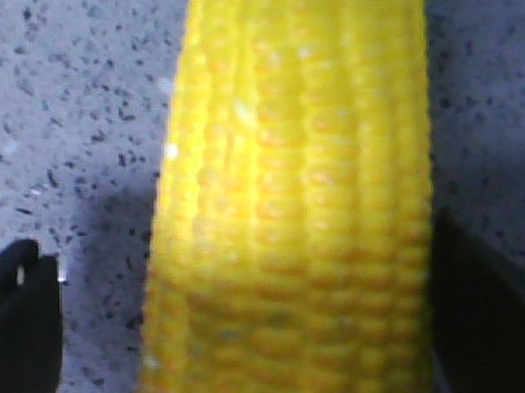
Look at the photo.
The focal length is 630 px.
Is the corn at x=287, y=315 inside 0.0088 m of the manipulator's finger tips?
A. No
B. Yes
A.
